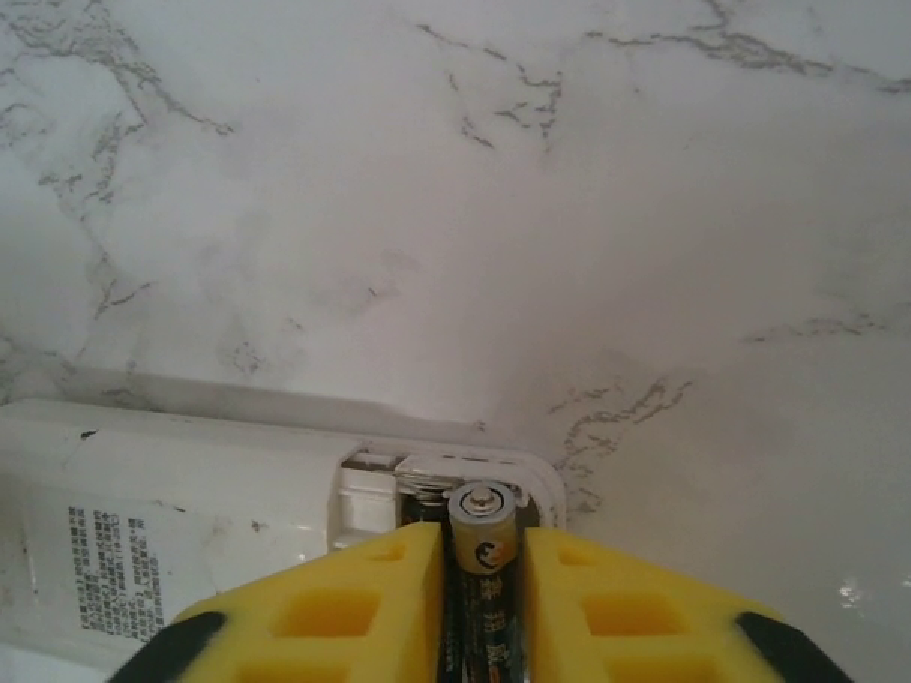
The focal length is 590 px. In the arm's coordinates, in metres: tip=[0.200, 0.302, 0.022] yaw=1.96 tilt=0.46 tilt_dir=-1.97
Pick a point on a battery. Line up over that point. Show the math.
Battery: at (482, 509)
Where the gripper would land: (483, 555)
Error right in the picture ≈ 0.002 m
Error up in the picture ≈ 0.010 m
Picture right, in the arm's axes = (cos(yaw), sin(yaw)) = (cos(1.96), sin(1.96)) = (-0.379, 0.925)
Picture up, in the arm's axes = (-sin(yaw), cos(yaw)) = (-0.925, -0.379)
Move = error right × picture right + error up × picture up = 0.002 × (-0.379, 0.925) + 0.010 × (-0.925, -0.379) = (-0.010, -0.002) m
Goal = tip + move = (0.200, 0.302) + (-0.010, -0.002) = (0.190, 0.300) m
Length of the move = √((-0.010)² + (-0.002)²) = 0.010 m
Lined up already (within 0.02 m)? 0.010 < 0.02, so yes
